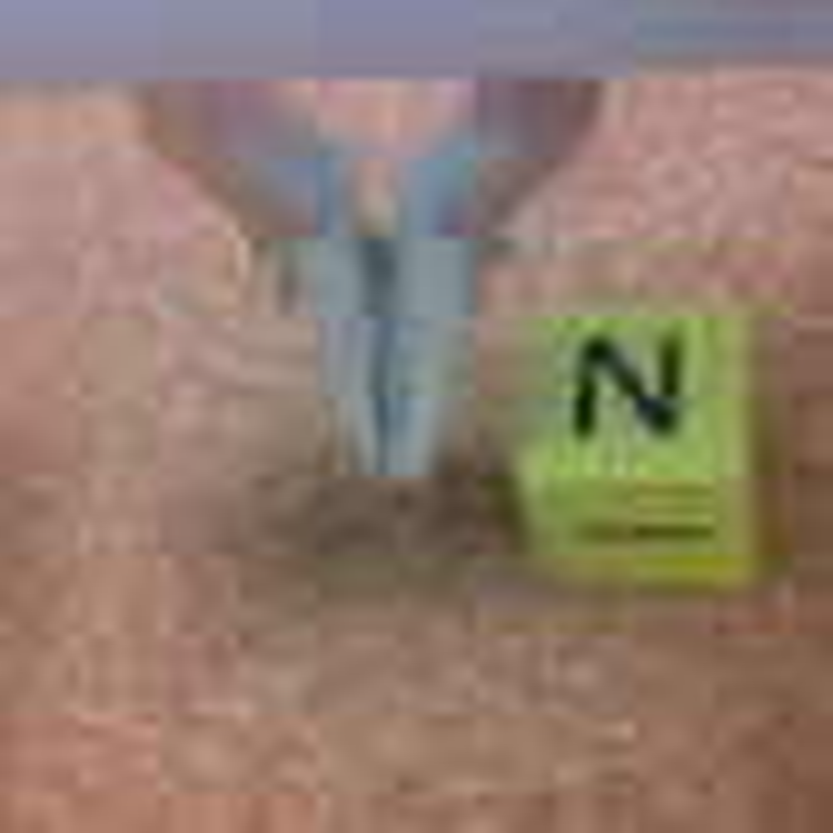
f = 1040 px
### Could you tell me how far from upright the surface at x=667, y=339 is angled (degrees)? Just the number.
81

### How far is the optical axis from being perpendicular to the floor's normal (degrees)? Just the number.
53

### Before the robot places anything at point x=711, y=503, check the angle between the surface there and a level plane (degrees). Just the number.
86

